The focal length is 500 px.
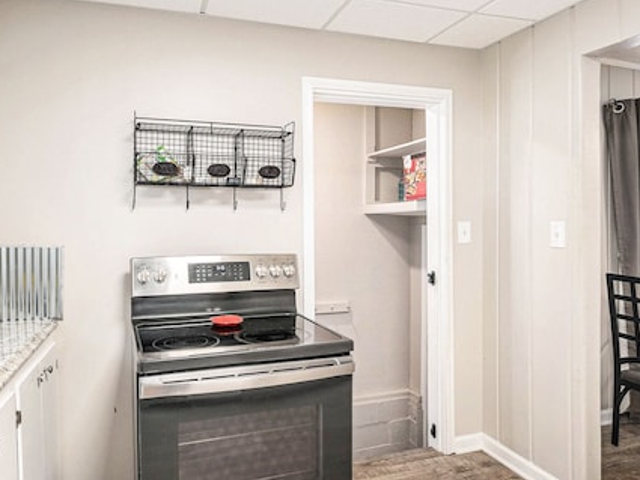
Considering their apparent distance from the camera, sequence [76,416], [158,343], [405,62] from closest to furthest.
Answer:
[158,343], [76,416], [405,62]

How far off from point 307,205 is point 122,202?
2.91 ft

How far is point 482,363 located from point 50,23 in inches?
110

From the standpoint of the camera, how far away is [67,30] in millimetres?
2080

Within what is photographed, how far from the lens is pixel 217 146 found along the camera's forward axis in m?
2.33

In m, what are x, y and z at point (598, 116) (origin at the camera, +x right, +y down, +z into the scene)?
(1.25, -0.56, 2.34)

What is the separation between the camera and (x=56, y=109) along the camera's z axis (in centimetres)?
208

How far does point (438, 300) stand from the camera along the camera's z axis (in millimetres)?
2875

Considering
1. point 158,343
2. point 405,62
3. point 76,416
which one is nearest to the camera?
point 158,343

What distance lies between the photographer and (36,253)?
2059mm

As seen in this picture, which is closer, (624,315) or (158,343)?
(158,343)

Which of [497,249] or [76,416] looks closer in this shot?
[76,416]

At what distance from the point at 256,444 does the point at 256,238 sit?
3.24ft

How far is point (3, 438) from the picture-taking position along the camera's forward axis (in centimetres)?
133

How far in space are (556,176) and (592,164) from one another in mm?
155

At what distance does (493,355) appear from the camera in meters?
2.86

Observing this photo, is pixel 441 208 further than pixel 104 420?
Yes

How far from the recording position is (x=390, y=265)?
12.1ft

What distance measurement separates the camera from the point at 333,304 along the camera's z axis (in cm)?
350

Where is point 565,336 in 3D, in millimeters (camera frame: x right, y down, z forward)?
(1116, 438, 2401)

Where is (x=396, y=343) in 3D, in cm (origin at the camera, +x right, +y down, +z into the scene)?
(55, 75, 372)

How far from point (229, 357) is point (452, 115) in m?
1.89

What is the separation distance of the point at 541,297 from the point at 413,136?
5.29ft
